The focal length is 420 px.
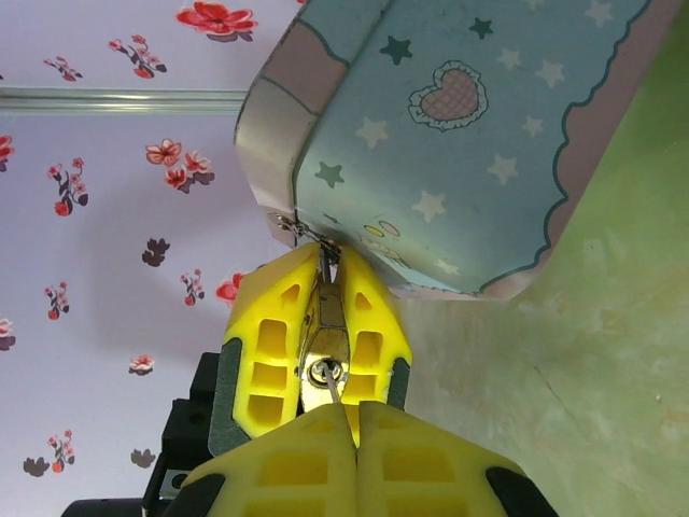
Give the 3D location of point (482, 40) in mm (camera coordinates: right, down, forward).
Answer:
(31, -50, 95)

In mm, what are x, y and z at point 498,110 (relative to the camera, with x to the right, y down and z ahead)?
(34, -34, 94)

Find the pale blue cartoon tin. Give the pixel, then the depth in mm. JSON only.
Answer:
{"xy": [463, 129], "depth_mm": 94}

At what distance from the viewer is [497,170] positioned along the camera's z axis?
9.3cm

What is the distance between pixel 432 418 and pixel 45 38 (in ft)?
2.644

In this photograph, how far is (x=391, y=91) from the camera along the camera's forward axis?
0.096 meters

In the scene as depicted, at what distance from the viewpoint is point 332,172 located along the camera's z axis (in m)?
0.104

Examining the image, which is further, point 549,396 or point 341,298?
point 549,396

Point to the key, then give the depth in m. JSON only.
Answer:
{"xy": [333, 388], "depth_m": 0.109}

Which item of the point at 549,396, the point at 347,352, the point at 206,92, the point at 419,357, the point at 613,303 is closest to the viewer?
the point at 347,352

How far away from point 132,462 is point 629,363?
833 millimetres

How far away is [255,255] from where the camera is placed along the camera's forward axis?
81.8 cm

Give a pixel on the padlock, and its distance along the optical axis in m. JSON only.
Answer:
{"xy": [324, 336], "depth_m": 0.111}

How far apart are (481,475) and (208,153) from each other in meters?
0.868

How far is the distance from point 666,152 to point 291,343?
133 mm

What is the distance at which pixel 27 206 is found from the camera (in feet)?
2.596

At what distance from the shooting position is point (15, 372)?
2.456 feet

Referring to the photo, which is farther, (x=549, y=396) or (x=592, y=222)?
(x=549, y=396)

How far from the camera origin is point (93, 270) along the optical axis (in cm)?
78.6

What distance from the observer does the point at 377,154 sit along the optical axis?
0.323 ft
